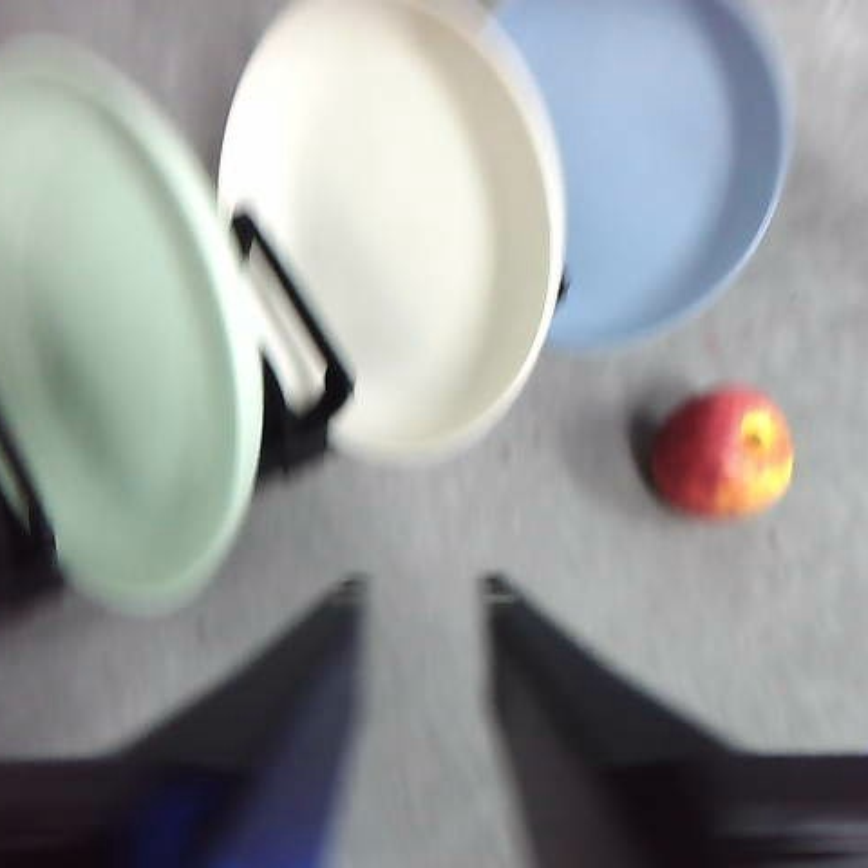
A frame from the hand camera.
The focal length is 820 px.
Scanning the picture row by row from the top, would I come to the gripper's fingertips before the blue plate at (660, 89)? no
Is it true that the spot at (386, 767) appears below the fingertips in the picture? yes
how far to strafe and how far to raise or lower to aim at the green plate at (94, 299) 0.135 metres to the left / 0.006 metres up
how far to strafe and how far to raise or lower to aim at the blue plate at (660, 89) 0.127 metres to the right / 0.091 metres up
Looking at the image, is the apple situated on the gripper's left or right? right
